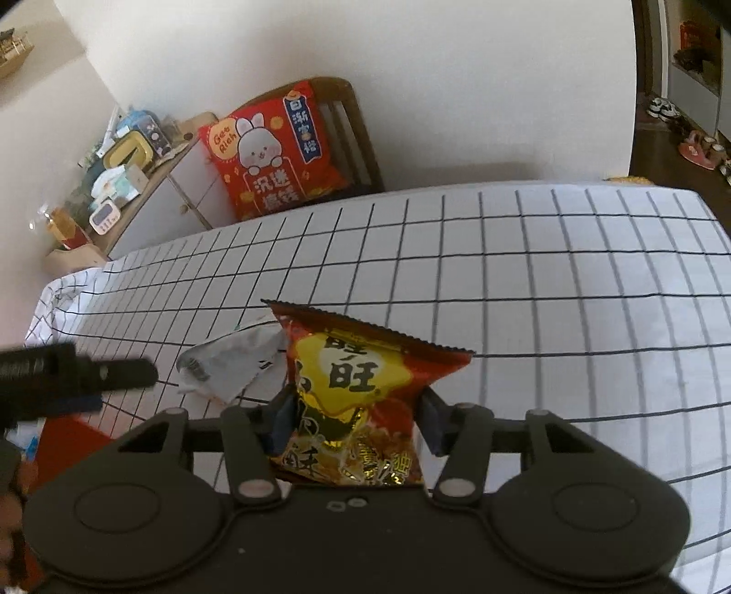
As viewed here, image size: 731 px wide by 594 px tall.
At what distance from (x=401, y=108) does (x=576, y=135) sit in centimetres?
52.6

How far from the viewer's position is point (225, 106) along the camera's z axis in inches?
33.94

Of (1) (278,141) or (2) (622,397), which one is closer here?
(2) (622,397)

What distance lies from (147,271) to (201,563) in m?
0.552

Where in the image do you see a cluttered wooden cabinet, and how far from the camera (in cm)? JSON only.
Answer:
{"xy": [161, 216], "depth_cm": 72.9}

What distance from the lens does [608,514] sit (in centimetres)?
4.0

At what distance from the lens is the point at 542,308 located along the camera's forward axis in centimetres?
22.5

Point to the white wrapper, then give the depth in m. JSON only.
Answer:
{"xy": [228, 365], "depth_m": 0.269}

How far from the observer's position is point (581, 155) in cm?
79.4

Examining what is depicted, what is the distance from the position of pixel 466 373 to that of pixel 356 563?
194 millimetres

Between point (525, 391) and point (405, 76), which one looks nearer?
point (525, 391)

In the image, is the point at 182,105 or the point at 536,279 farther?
the point at 182,105

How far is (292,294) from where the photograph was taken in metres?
0.321

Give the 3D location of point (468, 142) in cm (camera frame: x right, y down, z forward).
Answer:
(31.6, -48.9, 86.6)

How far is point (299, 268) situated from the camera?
0.337m

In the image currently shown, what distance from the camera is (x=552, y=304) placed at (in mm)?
223

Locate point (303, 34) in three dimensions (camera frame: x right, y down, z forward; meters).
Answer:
(-0.147, -0.726, 0.663)

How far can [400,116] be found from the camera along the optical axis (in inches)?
33.13

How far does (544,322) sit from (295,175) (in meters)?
0.810

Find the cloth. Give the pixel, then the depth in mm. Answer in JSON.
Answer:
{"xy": [548, 297], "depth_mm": 227}
